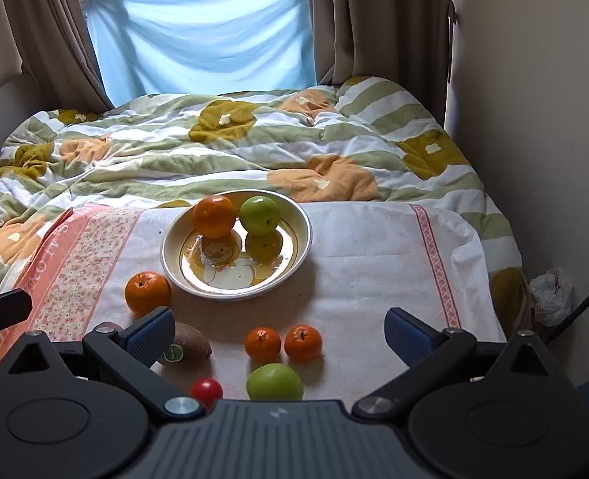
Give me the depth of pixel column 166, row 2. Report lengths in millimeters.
Approximately 1212 mm
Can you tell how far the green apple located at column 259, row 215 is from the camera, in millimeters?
Approximately 432 mm
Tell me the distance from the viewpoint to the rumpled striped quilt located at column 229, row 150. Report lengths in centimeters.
Approximately 99.0 cm
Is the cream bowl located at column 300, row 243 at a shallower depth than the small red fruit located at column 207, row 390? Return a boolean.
False
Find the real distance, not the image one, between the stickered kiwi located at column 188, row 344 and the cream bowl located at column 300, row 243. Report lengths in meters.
Approximately 0.194 m
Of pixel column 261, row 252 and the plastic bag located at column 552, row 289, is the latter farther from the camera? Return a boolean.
True
